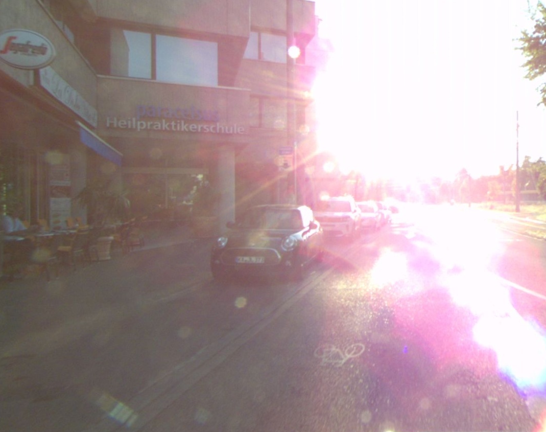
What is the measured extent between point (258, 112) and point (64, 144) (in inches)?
498

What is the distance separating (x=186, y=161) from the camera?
26.3m

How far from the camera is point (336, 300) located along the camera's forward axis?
791 cm

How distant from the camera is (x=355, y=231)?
1742 cm

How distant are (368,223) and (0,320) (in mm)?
15974

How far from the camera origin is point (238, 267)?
29.7 ft

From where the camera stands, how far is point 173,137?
18.0 meters

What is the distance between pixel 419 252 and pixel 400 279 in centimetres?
479

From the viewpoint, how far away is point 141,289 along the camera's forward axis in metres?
9.67

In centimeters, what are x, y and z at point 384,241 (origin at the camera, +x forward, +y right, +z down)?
(1792, 442, 103)

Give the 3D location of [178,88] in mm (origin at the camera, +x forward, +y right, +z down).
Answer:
(18004, -2914, -4459)

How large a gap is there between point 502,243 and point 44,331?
13.9 m

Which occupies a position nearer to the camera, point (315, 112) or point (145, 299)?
point (145, 299)

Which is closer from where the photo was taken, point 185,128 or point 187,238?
point 185,128

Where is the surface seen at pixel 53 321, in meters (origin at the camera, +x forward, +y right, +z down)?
(7.52, -2.68, 1.39)

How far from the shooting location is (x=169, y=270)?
11829mm

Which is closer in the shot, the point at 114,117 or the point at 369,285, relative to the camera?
the point at 369,285

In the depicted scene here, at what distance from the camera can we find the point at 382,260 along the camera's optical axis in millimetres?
12445

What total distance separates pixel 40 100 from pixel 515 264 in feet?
36.4

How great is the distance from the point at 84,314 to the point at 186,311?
4.34ft

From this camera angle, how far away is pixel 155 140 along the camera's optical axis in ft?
58.7

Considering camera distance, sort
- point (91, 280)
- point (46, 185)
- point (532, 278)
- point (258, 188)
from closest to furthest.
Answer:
point (532, 278) < point (91, 280) < point (46, 185) < point (258, 188)

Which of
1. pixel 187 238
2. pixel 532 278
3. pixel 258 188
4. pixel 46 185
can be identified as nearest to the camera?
pixel 532 278
